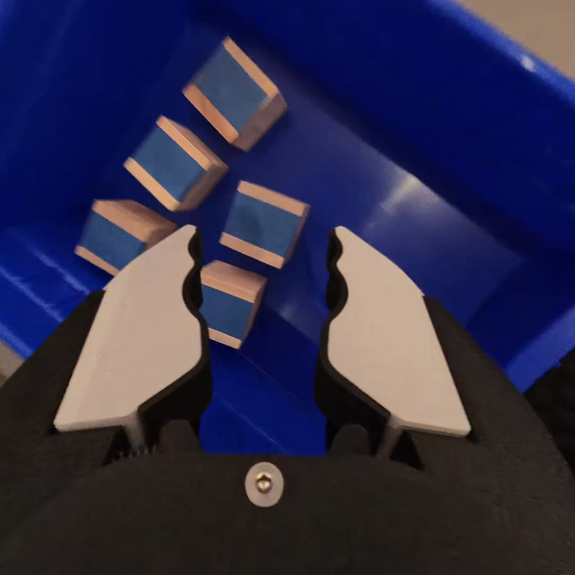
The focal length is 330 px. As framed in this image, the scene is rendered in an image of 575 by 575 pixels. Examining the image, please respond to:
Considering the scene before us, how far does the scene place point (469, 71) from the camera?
0.117m

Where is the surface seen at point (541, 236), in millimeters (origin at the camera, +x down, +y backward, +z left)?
(-31, -199, -144)

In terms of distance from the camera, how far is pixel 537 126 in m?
0.123

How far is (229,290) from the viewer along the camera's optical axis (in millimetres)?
196

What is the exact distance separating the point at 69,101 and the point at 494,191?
0.792 ft

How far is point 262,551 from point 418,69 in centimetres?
16.2

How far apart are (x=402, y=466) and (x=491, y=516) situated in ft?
0.046

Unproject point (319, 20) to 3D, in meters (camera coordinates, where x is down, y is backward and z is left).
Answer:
(-0.124, -0.142, -0.014)

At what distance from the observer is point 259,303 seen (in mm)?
223

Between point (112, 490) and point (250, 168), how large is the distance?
19.8 centimetres

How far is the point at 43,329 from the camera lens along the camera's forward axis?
0.165 meters

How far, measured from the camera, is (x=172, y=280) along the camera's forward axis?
9.4 centimetres

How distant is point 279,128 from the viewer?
0.207m

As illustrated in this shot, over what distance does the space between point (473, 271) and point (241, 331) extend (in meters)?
0.148

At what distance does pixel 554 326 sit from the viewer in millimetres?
173

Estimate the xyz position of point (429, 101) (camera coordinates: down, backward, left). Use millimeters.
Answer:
(-86, -148, -64)

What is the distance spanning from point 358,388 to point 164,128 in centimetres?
17.5

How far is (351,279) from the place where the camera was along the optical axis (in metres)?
0.100
